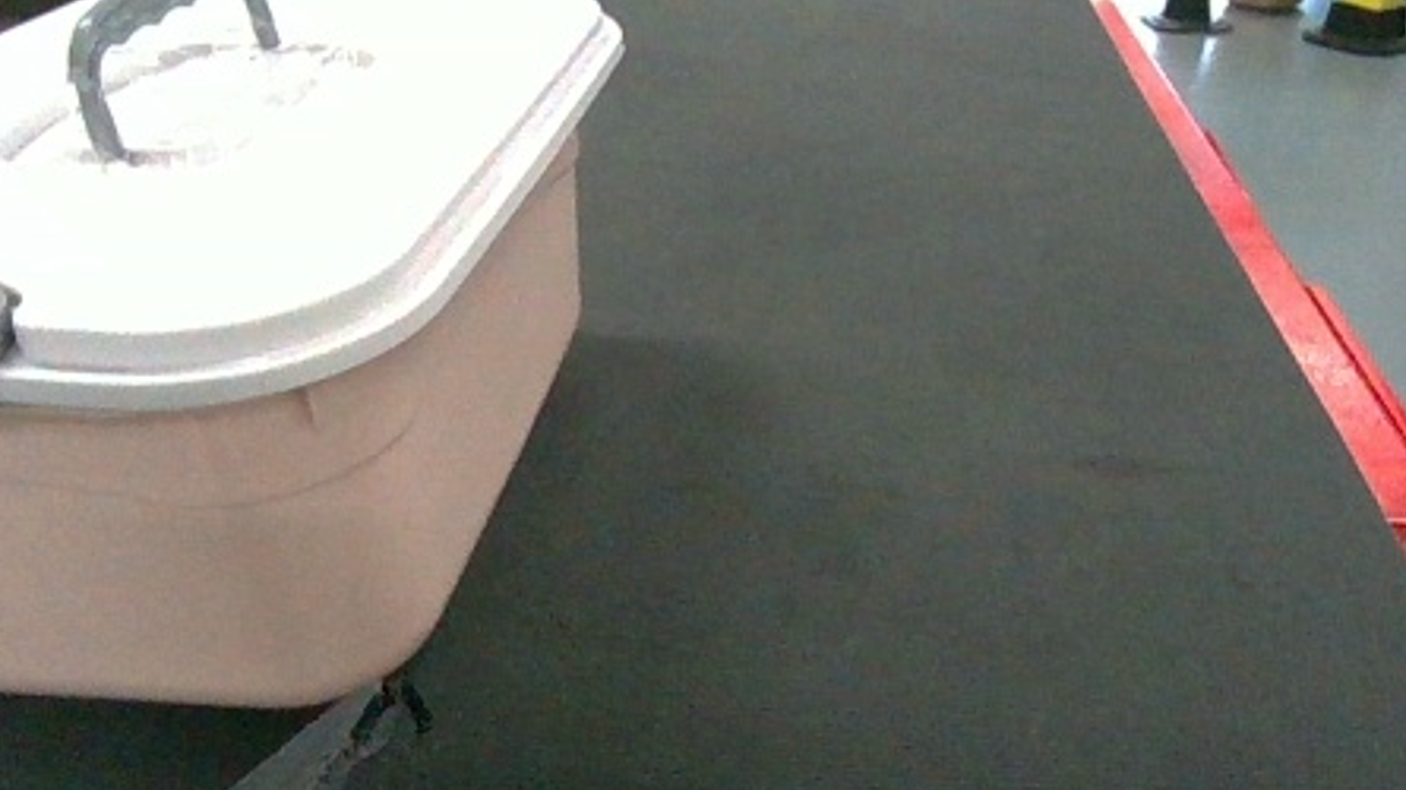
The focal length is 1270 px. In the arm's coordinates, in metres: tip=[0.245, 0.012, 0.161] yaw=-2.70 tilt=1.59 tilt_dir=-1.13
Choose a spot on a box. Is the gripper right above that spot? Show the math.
Box: pixel (191, 497)
Where the gripper would land: below the image
Error right in the image ≈ -0.177 m
Error up in the image ≈ 0.206 m
Image right, in the arm's axes = (cos(yaw), sin(yaw)) = (cos(-2.70), sin(-2.70)) = (-0.904, -0.427)
Image up, in the arm's axes = (-sin(yaw), cos(yaw)) = (0.427, -0.904)
Move = error right × image right + error up × image up = -0.177 × (-0.904, -0.427) + 0.206 × (0.427, -0.904) = (0.248, -0.111) m
Goal = tip + move = (0.245, 0.012) + (0.248, -0.111) = (0.493, -0.099) m
Length of the move = √(0.248² + (-0.111)²) = 0.272 m
Lined up (within 0.02 m)? 0.272 ≥ 0.02, so no
